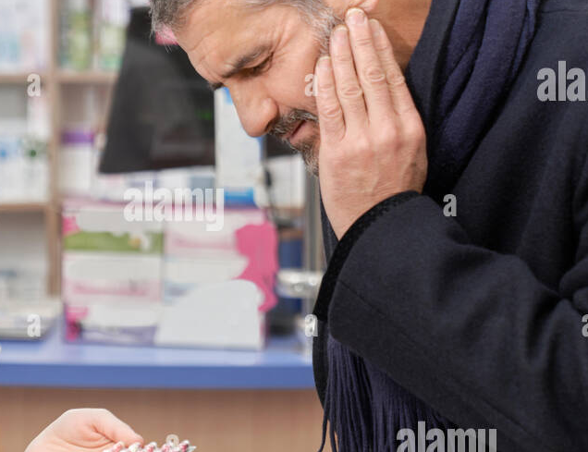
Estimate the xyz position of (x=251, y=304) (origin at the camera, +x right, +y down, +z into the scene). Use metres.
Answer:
(-0.09, 0.16, 2.27)

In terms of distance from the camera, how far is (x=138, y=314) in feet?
7.52

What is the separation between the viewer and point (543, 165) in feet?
3.57

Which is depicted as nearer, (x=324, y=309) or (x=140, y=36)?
(x=324, y=309)

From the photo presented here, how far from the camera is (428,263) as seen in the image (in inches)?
38.5

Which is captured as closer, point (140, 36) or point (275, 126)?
point (275, 126)

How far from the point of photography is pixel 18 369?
6.90 ft

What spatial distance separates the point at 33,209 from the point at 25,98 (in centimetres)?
53

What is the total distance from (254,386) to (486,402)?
1.26 m

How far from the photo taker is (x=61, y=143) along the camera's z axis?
192 inches

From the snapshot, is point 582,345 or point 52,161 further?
point 52,161

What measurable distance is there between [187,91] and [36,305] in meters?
0.61

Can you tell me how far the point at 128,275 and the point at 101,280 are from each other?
0.06 m

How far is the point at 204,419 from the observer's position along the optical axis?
2.29 meters

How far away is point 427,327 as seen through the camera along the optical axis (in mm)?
969

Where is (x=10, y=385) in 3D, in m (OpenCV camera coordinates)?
(-0.57, 0.32, 2.17)

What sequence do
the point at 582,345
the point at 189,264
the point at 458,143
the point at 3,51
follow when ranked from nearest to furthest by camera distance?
the point at 582,345
the point at 458,143
the point at 189,264
the point at 3,51

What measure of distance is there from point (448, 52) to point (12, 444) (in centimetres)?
147

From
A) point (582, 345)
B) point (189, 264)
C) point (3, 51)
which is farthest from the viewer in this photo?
point (3, 51)

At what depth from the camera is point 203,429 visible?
2285 millimetres

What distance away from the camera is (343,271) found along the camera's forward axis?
1023 mm

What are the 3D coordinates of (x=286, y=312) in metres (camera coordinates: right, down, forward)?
(-0.02, 0.19, 2.42)

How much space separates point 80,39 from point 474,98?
393 cm
